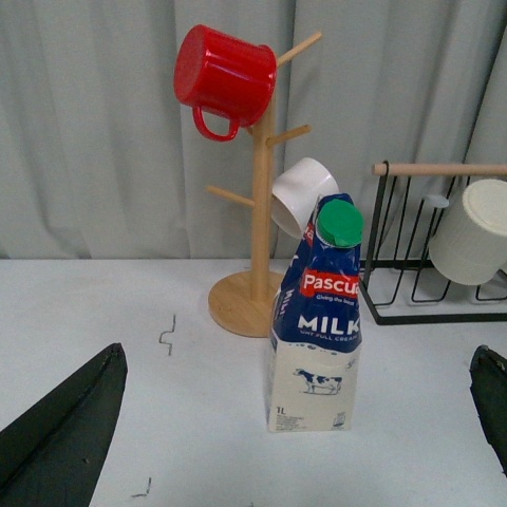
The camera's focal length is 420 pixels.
### What's the along-axis gap between the gripper tips and the cup @ column 225, row 74 (cm)? Roughly is fine. Spell it out.
Twenty-nine centimetres

### Measure the sideways offset of the cup @ column 225, row 74 from the jaws. In cm, please. Roughly is fine. Spell it out.
Three centimetres to the left

